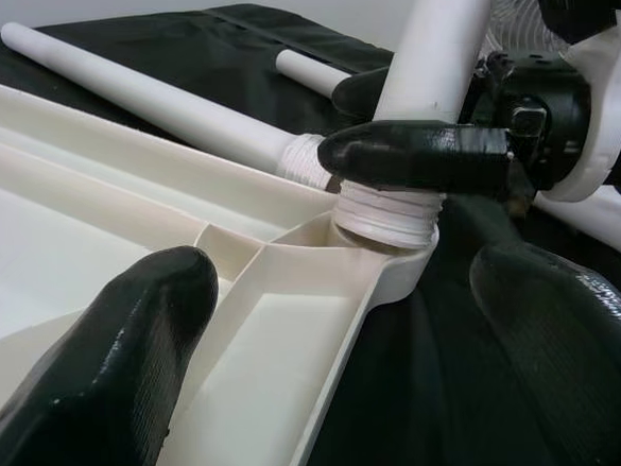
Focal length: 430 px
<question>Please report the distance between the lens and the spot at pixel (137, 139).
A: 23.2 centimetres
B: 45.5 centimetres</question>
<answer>A: 23.2 centimetres</answer>
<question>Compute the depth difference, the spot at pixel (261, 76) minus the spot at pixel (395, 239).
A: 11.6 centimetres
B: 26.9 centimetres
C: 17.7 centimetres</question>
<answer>B: 26.9 centimetres</answer>
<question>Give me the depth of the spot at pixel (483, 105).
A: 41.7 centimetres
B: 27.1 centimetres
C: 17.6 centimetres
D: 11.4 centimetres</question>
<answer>C: 17.6 centimetres</answer>
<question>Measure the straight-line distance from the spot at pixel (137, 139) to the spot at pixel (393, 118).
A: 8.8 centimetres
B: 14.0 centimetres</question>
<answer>B: 14.0 centimetres</answer>
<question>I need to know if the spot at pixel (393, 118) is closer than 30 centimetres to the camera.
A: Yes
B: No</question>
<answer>A: Yes</answer>
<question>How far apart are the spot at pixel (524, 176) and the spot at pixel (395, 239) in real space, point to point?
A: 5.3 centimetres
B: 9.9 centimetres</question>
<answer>A: 5.3 centimetres</answer>
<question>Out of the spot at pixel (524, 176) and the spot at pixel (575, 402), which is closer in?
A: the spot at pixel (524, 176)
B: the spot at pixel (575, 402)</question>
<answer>B: the spot at pixel (575, 402)</answer>
